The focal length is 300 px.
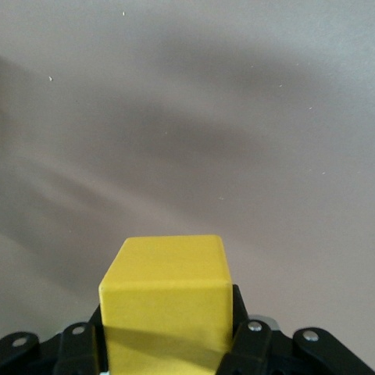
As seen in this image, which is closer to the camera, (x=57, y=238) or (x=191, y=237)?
(x=191, y=237)

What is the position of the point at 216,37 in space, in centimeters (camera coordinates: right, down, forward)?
(3.5, -17.6, 35.3)

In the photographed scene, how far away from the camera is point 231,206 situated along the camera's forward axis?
42.8 cm

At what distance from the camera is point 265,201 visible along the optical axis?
16.03 inches

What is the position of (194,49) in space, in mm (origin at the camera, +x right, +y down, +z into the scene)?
(9, -169, 367)

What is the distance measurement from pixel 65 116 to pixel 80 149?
0.056 meters

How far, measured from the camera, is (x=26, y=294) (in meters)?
0.693

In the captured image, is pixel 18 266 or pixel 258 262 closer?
pixel 258 262

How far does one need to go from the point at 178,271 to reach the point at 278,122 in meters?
0.290

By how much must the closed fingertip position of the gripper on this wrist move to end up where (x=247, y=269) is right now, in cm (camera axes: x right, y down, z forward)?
(9.8, 6.4, 29.5)

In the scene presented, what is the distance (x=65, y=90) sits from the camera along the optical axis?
0.452 meters

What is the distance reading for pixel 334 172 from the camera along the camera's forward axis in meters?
0.364

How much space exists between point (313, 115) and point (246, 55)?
0.342 feet

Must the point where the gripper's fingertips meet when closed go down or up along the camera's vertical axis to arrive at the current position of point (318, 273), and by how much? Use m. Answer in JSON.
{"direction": "down", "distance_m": 0.062}

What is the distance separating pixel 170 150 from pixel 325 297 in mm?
309

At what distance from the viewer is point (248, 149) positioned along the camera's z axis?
38.9 cm

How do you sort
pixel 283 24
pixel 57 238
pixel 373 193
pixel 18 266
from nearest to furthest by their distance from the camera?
pixel 283 24, pixel 373 193, pixel 57 238, pixel 18 266

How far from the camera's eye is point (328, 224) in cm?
39.0

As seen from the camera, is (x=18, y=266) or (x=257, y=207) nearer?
(x=257, y=207)

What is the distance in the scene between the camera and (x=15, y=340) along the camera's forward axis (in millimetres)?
106

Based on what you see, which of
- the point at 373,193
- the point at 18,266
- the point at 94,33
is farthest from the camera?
the point at 18,266

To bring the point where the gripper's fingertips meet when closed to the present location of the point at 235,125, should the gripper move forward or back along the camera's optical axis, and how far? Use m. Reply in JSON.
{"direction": "forward", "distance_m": 0.220}

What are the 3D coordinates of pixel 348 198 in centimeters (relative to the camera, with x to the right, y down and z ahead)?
(20.0, 1.4, 36.9)

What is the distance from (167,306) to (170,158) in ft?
1.081

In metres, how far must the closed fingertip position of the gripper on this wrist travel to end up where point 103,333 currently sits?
0.050

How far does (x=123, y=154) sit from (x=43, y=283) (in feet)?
1.265

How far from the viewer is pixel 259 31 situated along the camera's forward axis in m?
0.336
